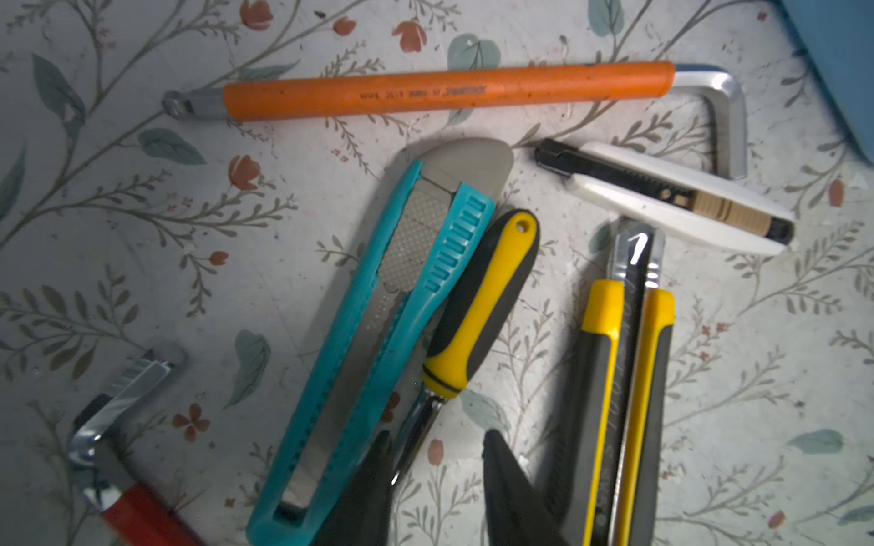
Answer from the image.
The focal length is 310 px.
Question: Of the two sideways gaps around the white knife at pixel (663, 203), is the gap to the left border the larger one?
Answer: Yes

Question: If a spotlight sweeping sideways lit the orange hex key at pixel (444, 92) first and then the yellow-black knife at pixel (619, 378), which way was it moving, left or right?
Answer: Right

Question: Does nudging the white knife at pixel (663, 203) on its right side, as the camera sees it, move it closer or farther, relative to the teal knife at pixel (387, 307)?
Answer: Closer

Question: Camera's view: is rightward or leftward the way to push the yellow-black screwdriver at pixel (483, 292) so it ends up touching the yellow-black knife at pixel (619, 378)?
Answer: Rightward

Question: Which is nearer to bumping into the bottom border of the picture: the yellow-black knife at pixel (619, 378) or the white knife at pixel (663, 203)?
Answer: The yellow-black knife

